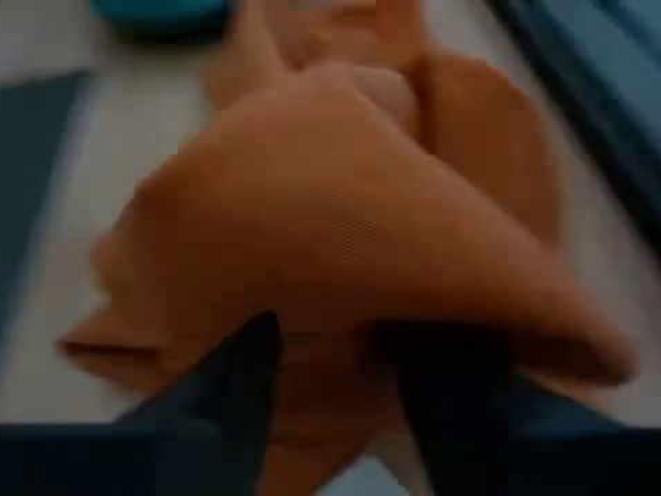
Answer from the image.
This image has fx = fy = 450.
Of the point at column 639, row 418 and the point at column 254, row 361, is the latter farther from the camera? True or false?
false
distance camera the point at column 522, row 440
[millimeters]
55
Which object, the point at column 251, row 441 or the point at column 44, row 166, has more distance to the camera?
point at column 44, row 166
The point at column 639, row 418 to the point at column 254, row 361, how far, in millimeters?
167
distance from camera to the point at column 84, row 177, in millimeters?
283
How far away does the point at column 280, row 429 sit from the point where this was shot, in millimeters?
134
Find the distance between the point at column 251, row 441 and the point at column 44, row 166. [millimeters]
299
